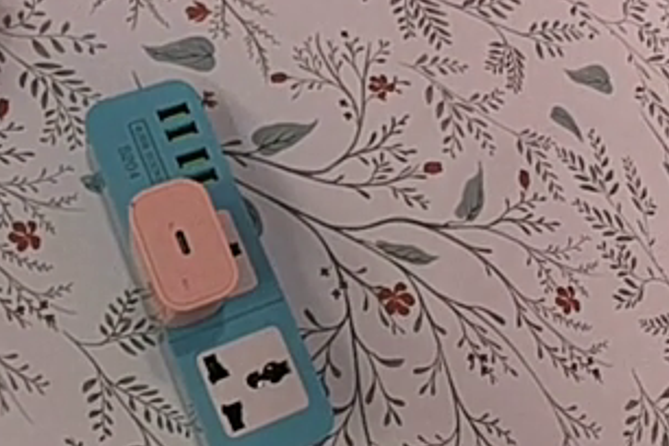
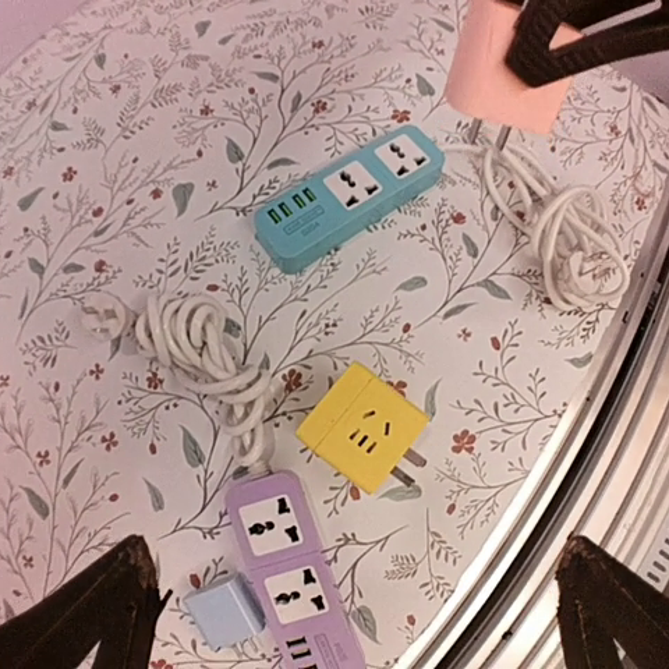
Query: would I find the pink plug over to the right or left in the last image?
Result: right
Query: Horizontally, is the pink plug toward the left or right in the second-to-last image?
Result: left
